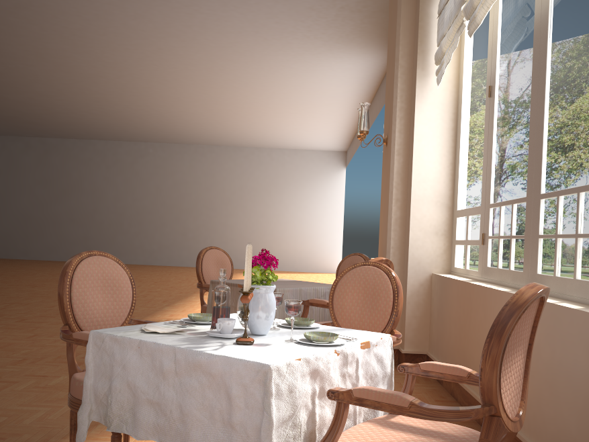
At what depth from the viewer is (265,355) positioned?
1723 millimetres

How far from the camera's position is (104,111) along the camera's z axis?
14995 millimetres

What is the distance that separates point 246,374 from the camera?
1645 millimetres

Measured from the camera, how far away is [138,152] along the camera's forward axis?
1962cm

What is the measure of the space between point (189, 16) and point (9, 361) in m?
5.40

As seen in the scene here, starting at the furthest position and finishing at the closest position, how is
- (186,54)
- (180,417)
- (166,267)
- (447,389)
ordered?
(166,267) → (186,54) → (447,389) → (180,417)

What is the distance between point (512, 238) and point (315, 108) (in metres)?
10.4

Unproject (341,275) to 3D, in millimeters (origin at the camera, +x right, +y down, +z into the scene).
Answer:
(236, 272, 2976)

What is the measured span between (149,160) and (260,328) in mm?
18299

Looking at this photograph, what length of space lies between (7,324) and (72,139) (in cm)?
1451

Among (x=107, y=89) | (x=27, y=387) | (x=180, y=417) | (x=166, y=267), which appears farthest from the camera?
(x=166, y=267)

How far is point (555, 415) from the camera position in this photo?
94.8 inches

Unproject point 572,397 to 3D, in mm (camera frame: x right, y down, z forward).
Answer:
(1076, 682, 2266)

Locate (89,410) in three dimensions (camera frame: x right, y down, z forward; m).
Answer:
(-0.69, 0.64, 2.01)

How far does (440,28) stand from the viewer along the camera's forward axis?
472cm

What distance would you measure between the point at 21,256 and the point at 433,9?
18.0 meters

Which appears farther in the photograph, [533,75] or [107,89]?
[107,89]

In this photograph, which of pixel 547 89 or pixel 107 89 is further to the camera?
pixel 107 89

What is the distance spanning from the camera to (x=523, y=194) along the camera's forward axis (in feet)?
10.9

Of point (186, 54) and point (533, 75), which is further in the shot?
point (186, 54)

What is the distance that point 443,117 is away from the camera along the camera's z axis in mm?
4885

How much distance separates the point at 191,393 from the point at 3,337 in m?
4.49

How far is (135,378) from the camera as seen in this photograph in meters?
1.89
